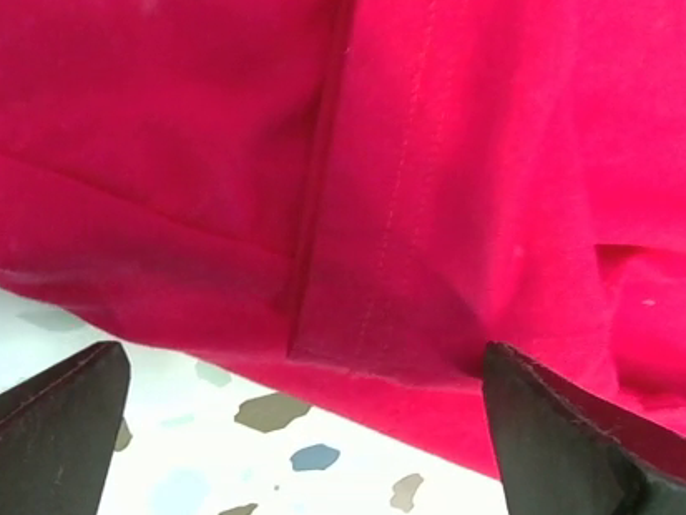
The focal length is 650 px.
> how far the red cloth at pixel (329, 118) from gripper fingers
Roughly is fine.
About 5 cm from the red cloth.
